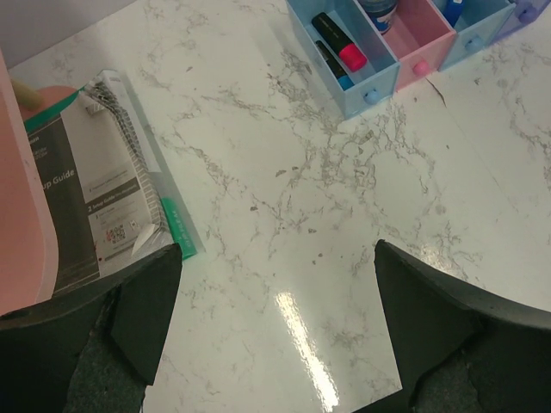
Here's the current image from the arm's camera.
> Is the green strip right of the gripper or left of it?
left
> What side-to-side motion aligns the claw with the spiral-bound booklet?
left 0.247 metres
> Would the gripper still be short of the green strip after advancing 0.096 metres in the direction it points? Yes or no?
yes
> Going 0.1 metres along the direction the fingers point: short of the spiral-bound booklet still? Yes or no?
yes
